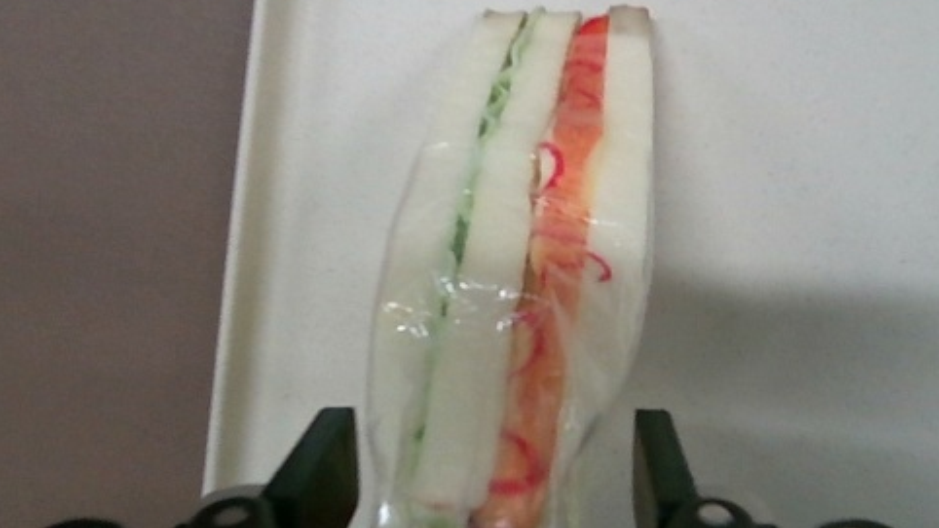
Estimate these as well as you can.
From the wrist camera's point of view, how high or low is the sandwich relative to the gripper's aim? Up 35 mm
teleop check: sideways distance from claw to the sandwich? Right 4 mm
